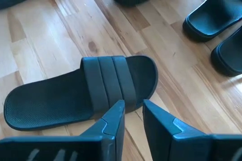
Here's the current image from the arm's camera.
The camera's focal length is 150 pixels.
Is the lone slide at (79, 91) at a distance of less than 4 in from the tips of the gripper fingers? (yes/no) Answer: no
